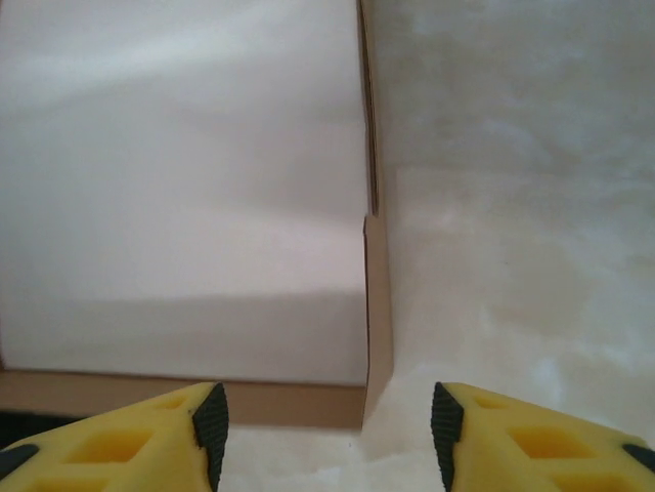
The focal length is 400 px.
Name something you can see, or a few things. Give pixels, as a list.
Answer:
- brown box [379, 308]

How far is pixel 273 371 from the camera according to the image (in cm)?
16.8

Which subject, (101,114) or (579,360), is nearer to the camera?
(579,360)

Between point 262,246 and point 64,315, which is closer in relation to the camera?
point 262,246

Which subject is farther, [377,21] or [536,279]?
[377,21]

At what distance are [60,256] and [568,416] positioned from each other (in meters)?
0.218

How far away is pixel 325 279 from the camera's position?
0.523 ft

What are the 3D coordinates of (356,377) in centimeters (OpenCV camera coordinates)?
(1.1, 5.0, 15.7)

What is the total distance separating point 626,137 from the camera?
14.3 centimetres

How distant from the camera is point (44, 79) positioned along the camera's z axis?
8.02 inches

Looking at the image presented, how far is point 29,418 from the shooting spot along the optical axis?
0.185 m

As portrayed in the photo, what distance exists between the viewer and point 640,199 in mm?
142

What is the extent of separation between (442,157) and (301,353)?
0.320ft

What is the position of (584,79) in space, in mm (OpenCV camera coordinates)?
(95, -63, 148)

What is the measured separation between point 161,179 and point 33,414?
12.2 cm

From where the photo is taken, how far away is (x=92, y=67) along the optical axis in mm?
196

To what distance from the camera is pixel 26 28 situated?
0.687 ft
